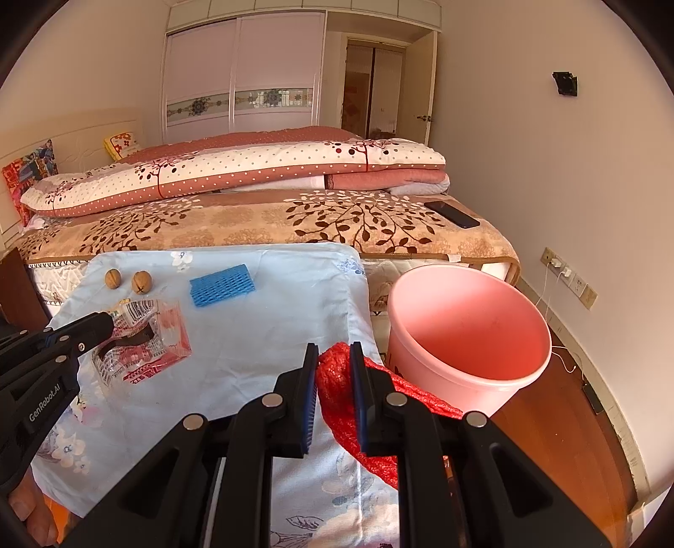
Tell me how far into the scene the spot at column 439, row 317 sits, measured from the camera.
15.0 in

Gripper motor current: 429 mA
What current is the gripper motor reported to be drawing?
429 mA

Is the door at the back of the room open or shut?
The door is open.

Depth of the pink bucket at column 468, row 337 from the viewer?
15.1 in

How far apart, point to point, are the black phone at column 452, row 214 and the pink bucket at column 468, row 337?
13.5 in

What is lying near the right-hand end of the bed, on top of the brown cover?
A black phone

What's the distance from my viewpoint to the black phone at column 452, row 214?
23.2 in

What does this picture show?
A bedroom where a black gripper holds a red mesh item over a surface covered in light blue cloth, with a pink bucket and a bed behind it.

